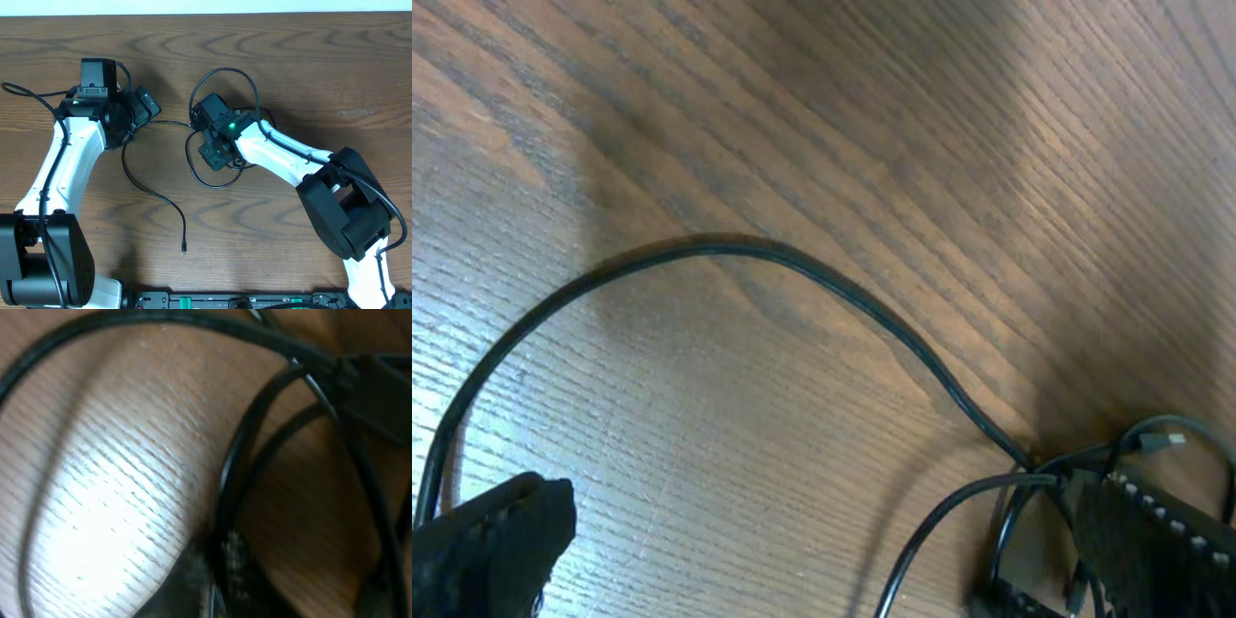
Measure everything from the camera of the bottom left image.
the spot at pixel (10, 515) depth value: 4.0 inches
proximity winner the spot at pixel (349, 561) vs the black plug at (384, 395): the black plug at (384, 395)
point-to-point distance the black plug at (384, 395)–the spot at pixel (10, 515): 5.0 inches
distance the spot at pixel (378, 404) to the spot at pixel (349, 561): 2.1 inches
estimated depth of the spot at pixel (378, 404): 3.0 inches
